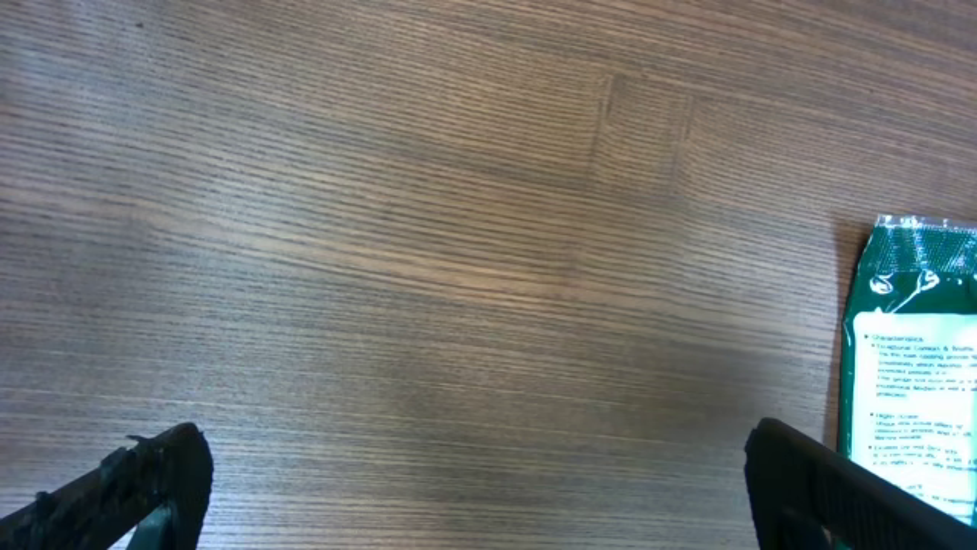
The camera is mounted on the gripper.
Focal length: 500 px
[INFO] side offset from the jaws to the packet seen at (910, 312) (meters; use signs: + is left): -0.199
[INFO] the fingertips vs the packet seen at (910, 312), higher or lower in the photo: lower
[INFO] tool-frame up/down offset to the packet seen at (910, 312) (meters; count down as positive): 0.045
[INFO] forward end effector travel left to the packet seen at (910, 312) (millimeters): 130
